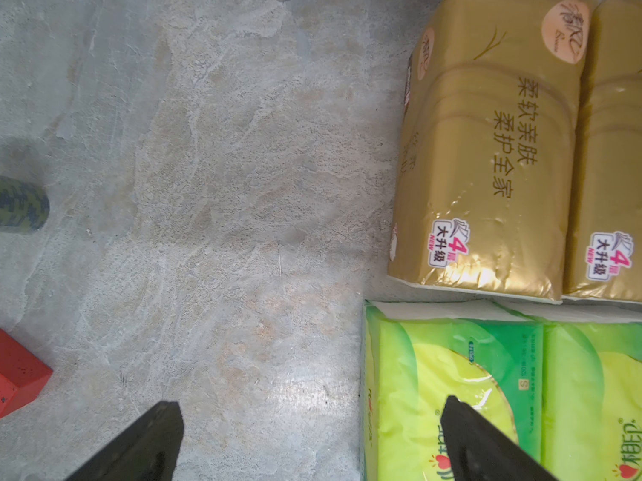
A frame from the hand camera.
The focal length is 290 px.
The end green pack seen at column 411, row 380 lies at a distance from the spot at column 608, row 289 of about 12.0 centimetres.
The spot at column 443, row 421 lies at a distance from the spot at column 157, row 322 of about 21.4 centimetres.
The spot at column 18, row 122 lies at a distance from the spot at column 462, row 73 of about 32.4 centimetres.
